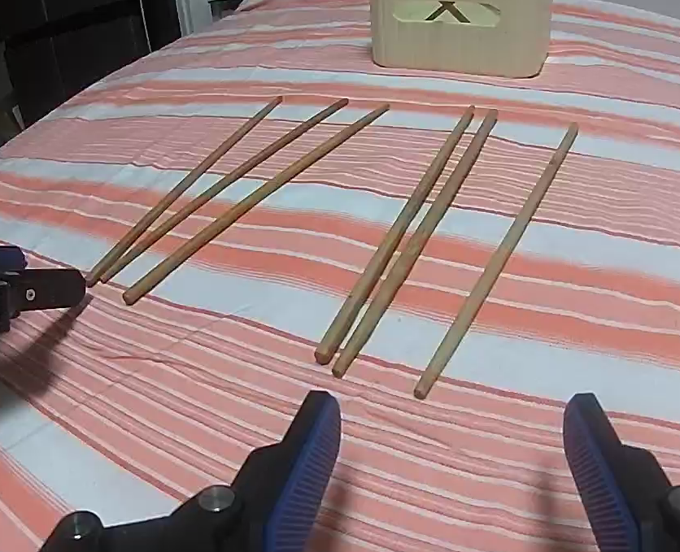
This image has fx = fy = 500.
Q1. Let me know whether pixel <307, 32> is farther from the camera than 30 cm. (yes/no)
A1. Yes.

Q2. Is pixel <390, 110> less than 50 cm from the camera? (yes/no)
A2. Yes.

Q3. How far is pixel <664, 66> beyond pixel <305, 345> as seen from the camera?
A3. 19.9 cm.

